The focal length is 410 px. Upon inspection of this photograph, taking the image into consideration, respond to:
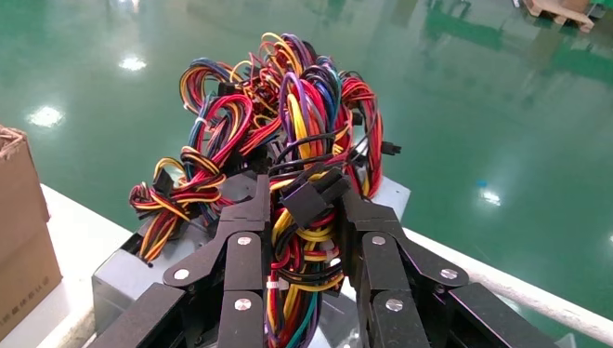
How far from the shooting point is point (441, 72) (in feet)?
11.056

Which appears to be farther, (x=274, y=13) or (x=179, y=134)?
(x=274, y=13)

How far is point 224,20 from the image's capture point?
123.65 inches

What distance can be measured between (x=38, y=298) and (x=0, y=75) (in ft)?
6.454

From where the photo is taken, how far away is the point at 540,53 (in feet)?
14.154

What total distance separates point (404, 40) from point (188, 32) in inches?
76.08

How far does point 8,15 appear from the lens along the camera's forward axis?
242.9 centimetres

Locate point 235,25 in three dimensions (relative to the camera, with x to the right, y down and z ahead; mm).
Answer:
(-551, -1141, 3110)

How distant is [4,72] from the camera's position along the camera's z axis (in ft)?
6.554

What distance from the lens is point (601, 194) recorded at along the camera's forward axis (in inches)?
98.59

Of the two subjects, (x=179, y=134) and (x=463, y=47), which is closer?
(x=179, y=134)

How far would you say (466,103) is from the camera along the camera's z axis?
3.009 meters

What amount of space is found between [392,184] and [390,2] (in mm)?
4564

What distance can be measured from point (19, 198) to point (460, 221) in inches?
74.46

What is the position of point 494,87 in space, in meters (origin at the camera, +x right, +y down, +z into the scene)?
(1.506, -0.698, 3.376)

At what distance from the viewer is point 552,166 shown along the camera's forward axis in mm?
2633

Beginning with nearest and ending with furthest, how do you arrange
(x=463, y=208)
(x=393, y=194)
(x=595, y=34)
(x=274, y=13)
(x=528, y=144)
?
(x=393, y=194)
(x=463, y=208)
(x=528, y=144)
(x=274, y=13)
(x=595, y=34)

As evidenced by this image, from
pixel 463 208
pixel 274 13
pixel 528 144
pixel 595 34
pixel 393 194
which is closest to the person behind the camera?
pixel 393 194

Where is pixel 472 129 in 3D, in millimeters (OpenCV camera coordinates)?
(1079, -287, 2733)

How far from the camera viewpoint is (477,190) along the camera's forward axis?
2.233 m

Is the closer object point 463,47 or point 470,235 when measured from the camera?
point 470,235

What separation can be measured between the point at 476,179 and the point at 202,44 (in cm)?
193.6

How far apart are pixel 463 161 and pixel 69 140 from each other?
2087 millimetres
